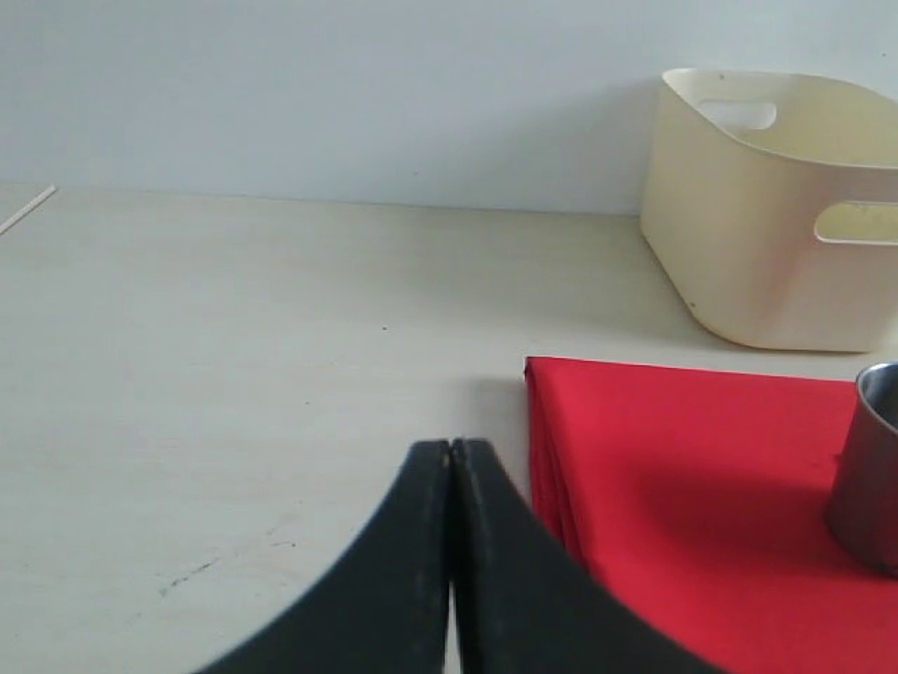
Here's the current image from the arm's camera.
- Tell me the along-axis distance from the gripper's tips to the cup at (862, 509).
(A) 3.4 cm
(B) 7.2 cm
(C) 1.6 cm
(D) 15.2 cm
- (D) 15.2 cm
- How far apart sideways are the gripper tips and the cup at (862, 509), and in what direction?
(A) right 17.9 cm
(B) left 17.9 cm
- (A) right 17.9 cm
